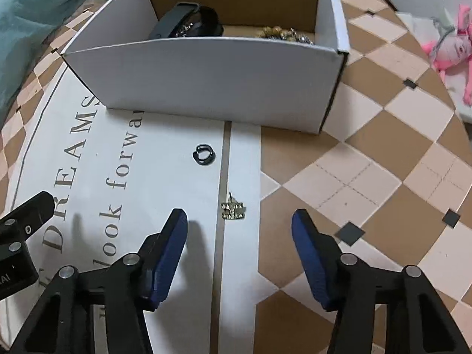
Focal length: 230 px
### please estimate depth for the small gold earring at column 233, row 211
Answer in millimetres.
roughly 131 millimetres

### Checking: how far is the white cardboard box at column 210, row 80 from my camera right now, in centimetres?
roughly 12.1 centimetres

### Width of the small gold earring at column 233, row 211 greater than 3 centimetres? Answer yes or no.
no

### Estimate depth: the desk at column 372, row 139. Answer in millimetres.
roughly 140 millimetres

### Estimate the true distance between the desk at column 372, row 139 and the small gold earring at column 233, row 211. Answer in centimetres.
roughly 10.5 centimetres

